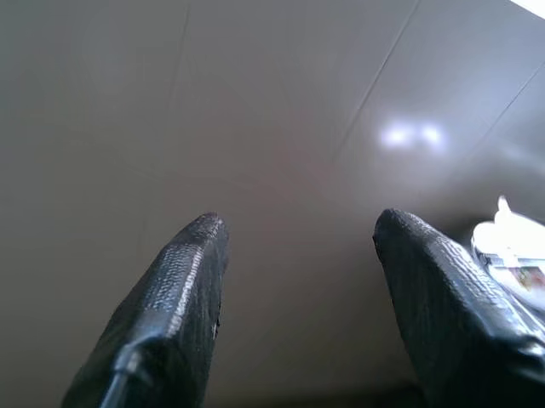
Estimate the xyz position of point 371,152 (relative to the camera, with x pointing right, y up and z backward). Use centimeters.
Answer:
(12.1, 5.6, -41.6)

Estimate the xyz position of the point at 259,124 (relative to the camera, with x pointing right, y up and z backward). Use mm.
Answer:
(-13, 78, -358)

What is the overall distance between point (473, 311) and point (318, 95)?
320mm

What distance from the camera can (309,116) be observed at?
14.38 inches

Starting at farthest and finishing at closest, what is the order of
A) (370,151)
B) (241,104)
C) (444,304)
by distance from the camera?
(370,151), (241,104), (444,304)

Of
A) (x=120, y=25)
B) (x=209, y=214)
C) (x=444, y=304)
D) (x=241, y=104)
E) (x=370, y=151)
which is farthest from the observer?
(x=370, y=151)

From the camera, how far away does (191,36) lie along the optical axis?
29.1 cm

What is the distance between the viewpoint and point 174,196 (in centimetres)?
39.3

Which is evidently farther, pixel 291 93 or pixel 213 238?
pixel 291 93

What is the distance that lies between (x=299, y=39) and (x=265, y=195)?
0.179m

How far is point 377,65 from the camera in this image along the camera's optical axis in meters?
0.346

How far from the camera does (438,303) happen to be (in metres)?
0.066

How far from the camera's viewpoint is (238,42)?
0.302 m

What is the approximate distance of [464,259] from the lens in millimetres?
69

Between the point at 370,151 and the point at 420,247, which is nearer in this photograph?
the point at 420,247

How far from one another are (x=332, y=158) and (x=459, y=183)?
20.4cm

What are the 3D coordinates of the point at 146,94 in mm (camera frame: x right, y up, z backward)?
(-115, 96, -315)

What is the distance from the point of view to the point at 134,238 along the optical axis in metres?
0.420

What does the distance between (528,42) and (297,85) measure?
0.256 metres

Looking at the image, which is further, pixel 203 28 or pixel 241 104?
pixel 241 104

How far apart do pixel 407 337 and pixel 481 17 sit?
379 mm

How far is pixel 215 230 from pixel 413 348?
0.054 metres

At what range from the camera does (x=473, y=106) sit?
405 mm
